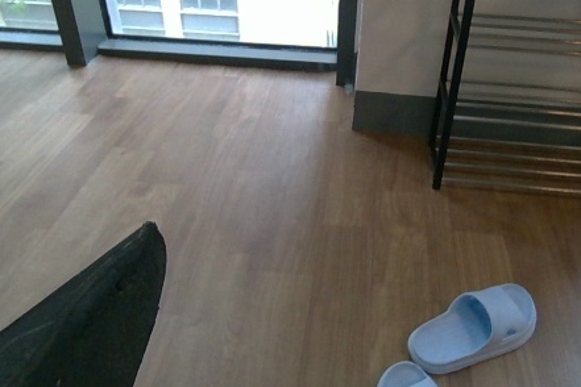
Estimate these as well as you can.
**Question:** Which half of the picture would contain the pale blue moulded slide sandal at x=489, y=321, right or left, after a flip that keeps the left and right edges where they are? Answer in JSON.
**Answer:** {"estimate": "right"}

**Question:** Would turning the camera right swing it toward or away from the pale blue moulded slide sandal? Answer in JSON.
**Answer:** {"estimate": "toward"}

